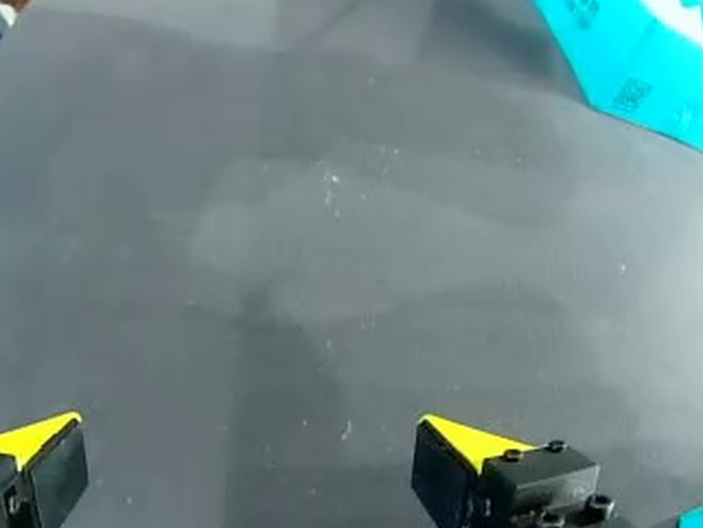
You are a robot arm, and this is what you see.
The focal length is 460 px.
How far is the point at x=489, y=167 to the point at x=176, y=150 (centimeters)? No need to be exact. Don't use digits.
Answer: Twenty-five centimetres
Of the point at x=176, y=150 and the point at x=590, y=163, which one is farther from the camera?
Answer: The point at x=590, y=163
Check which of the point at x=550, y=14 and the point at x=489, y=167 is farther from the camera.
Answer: The point at x=550, y=14
